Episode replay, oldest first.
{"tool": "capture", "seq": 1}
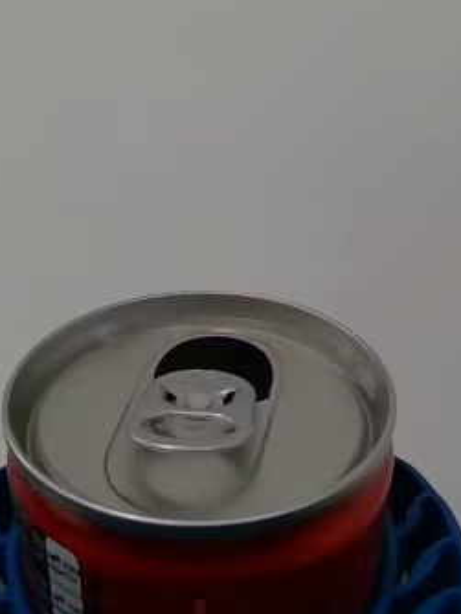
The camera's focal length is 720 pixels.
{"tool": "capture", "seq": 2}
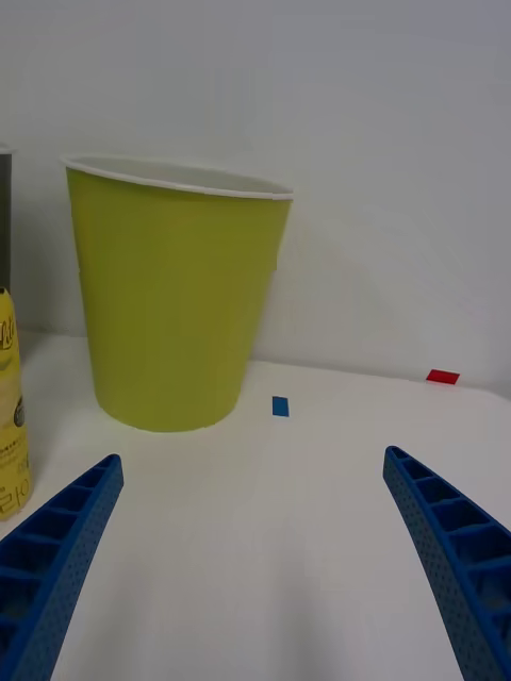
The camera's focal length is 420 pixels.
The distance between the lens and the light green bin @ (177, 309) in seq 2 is 0.343 m.
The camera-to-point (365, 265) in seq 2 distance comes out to 0.521 m.
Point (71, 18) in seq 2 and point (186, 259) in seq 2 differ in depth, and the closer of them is point (186, 259) in seq 2.
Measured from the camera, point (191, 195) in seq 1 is 0.295 m away.
